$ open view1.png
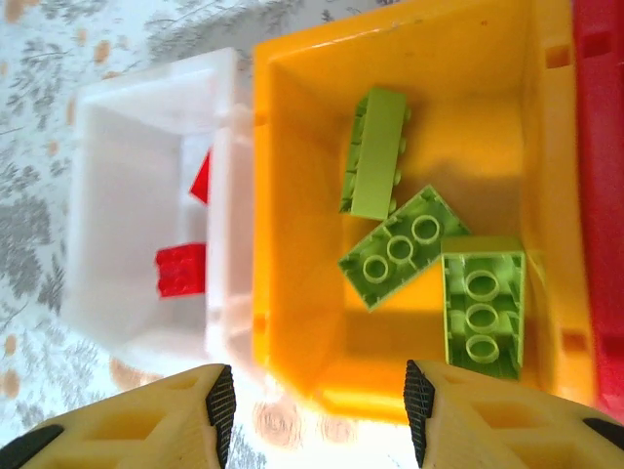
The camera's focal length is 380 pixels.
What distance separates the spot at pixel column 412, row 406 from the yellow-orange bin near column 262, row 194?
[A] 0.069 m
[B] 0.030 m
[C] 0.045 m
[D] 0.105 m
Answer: D
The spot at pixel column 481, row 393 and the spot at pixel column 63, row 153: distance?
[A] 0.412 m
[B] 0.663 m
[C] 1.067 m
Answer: A
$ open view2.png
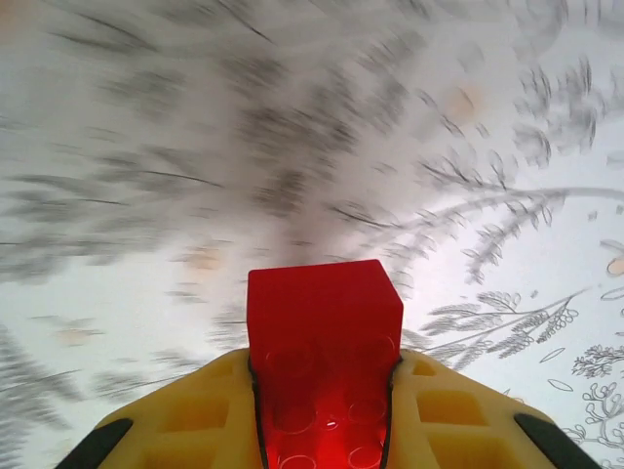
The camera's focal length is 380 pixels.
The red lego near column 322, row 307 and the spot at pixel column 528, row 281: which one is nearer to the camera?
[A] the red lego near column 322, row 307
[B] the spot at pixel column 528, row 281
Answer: A
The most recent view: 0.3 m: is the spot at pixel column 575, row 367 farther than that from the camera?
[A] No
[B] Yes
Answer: A
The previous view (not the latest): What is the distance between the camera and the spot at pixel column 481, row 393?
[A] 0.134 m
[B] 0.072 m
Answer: B
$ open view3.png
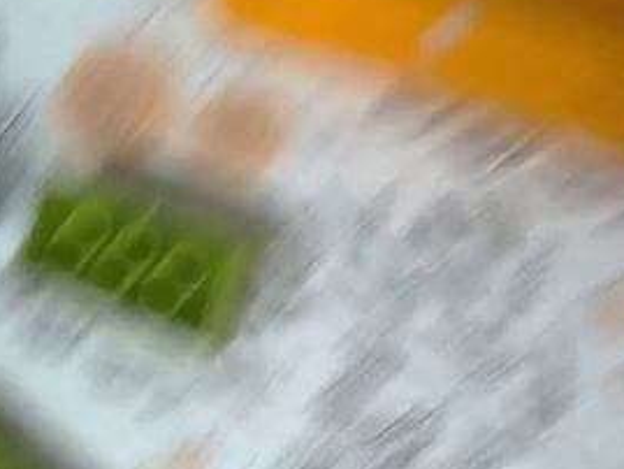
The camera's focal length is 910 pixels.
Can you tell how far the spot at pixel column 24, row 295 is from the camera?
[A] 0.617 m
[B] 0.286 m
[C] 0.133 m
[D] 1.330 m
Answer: B
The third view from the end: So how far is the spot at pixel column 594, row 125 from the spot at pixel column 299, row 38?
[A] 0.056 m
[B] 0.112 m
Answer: B
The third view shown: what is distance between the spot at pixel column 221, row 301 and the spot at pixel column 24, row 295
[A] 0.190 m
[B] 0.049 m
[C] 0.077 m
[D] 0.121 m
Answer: C
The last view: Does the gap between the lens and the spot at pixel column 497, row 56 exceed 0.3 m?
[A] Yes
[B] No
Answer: B
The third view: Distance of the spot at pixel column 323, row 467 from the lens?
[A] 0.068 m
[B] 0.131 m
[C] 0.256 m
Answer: C
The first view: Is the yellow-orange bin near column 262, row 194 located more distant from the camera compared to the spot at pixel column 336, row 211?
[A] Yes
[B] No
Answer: B
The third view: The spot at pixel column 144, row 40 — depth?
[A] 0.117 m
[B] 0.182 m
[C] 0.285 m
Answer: C
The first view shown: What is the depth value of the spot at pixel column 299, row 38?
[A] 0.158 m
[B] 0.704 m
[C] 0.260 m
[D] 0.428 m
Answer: A
